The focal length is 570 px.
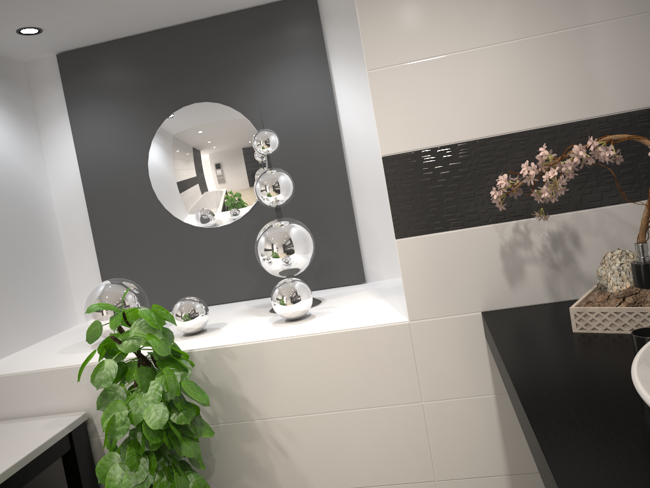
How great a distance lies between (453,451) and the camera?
1.97m

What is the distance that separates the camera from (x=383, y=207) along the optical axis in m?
2.75

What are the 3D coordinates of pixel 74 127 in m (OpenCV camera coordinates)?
(-1.28, -0.60, 2.92)

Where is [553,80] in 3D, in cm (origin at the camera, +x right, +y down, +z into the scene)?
(71, -51, 177)

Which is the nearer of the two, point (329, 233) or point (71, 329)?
point (329, 233)

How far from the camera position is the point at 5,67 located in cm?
281

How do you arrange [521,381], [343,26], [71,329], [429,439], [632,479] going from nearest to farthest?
[632,479] → [521,381] → [429,439] → [343,26] → [71,329]

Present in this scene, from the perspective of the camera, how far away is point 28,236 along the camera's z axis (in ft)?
9.19

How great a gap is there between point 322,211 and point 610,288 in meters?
1.48

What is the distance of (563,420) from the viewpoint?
1048 millimetres

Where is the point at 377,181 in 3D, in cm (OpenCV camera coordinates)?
(25, -30, 274)

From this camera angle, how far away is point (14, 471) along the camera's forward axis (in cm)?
177

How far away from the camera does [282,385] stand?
2039 mm

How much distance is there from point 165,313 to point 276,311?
0.48m

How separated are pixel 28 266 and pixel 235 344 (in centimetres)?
134

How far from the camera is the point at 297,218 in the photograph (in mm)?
2795

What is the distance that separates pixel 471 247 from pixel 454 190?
0.19m

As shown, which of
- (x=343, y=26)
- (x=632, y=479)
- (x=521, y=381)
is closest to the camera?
(x=632, y=479)

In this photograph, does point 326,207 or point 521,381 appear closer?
point 521,381

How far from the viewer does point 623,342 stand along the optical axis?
1.39m

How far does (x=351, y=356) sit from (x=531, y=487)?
73cm

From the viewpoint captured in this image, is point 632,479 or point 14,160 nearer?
point 632,479

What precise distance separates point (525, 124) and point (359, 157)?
1.05 meters
